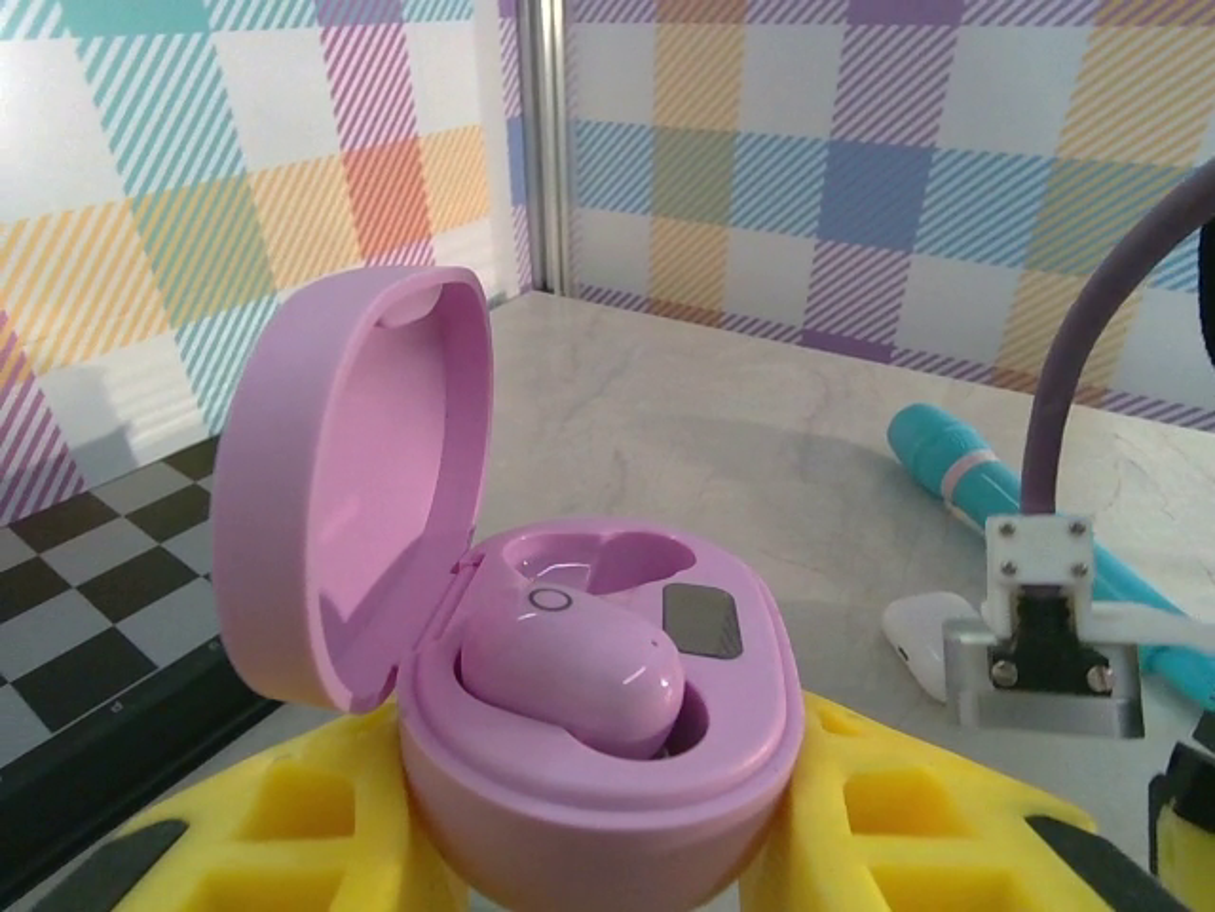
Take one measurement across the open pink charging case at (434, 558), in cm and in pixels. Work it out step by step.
True size ≈ 5.7 cm
Opposite edges: (249, 362), (733, 874)
Size in pixels = √((733 − 249)² + (874 − 362)²) = 705 px
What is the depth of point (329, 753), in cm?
7.0
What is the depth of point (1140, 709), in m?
0.163
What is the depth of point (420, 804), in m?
0.065
